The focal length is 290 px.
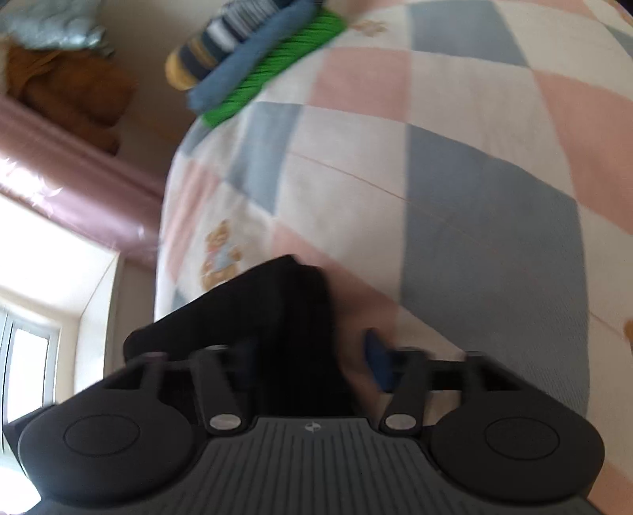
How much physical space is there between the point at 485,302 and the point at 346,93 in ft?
0.73

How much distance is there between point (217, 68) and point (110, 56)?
908 millimetres

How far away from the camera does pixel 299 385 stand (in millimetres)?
140

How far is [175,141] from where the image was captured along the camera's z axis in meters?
1.16

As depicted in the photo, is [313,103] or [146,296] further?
[146,296]

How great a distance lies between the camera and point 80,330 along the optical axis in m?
1.03

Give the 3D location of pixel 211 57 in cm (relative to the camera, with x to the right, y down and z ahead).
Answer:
(-14.4, -29.5, 31.5)

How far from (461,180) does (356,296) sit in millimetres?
96

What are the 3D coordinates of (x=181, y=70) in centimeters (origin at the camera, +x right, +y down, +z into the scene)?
(-19.2, -28.8, 32.2)

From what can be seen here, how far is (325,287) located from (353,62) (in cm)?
25.0

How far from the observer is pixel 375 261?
17.5 cm

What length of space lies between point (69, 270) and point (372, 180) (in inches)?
48.54

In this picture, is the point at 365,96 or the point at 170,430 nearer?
the point at 170,430

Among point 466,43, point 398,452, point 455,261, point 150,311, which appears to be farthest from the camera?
point 150,311

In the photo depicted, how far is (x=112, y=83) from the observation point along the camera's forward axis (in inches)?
28.31

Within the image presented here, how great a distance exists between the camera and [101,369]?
69.2cm

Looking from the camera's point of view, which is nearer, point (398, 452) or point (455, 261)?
point (398, 452)

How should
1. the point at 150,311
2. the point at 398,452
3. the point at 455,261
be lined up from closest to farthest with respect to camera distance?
1. the point at 398,452
2. the point at 455,261
3. the point at 150,311

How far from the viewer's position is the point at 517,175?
0.14 m

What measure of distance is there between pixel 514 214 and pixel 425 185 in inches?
2.32

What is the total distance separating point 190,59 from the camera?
31.2 centimetres

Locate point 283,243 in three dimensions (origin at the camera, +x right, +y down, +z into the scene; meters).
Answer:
(-0.024, -0.020, 0.221)

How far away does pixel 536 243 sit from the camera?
0.416 ft
